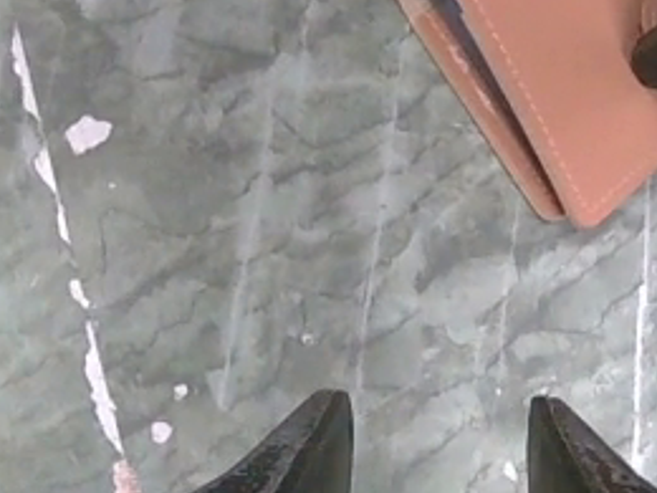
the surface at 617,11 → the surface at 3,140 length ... 0.140 metres.
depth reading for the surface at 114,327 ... 0.198 metres.
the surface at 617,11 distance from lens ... 0.234 metres.
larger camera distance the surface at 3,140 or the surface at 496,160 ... The surface at 496,160.
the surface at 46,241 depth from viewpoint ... 0.196 metres.
